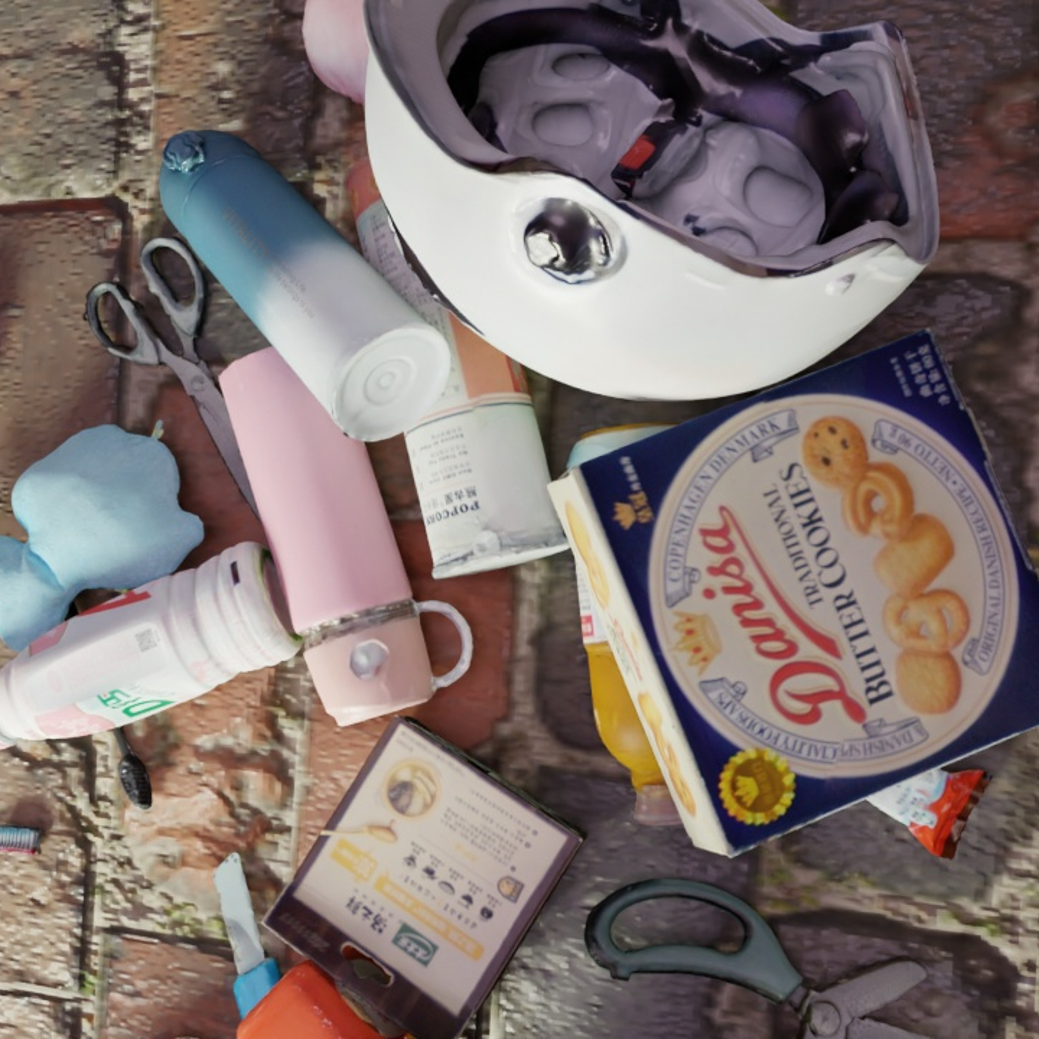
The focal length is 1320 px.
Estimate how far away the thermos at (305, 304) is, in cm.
67.1
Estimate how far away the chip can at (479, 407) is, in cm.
67.6
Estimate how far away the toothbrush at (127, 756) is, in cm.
77.3
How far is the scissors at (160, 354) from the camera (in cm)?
75.6
